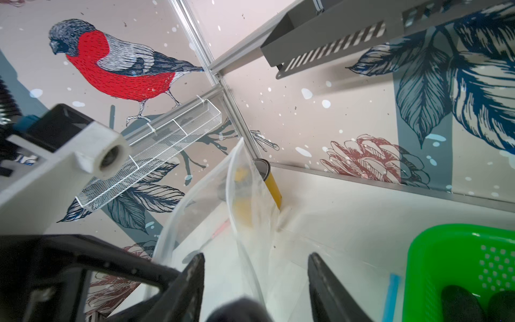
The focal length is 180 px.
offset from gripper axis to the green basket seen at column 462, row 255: Right: 27.9 cm / down: 13.1 cm.
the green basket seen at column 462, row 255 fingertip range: 32.5 cm.
